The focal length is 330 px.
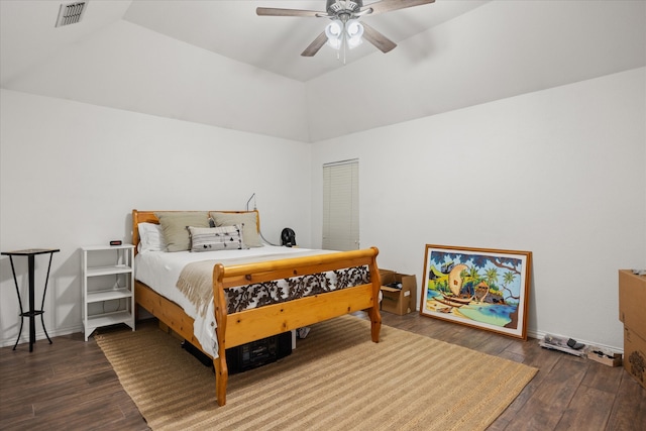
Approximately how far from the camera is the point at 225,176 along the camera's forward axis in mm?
4488

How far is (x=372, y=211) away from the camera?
4.56m

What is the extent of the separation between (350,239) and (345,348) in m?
2.19

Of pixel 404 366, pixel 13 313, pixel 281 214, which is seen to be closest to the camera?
pixel 404 366

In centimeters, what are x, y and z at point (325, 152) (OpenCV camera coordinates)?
(4, -98, 524)

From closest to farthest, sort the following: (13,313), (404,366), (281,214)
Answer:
(404,366) < (13,313) < (281,214)

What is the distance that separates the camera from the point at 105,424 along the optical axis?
1.86 metres

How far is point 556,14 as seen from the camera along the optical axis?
2.58 m

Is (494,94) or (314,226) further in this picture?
(314,226)

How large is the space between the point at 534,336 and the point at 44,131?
5.03 metres

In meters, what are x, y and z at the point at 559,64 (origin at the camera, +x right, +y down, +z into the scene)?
(2.01, -1.29, 2.84)

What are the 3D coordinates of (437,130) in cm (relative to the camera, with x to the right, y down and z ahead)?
(133, -98, 387)

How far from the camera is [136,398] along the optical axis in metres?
2.12

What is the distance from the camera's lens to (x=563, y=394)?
216cm

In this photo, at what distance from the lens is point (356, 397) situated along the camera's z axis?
213 centimetres

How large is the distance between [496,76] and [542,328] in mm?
2414

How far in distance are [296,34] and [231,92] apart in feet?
4.00

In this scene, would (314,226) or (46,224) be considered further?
(314,226)

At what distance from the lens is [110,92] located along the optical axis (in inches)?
135

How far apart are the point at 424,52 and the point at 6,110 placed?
3.95 m

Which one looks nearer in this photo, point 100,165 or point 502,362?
point 502,362

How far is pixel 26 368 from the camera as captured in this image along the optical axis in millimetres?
2541

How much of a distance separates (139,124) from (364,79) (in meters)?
2.64
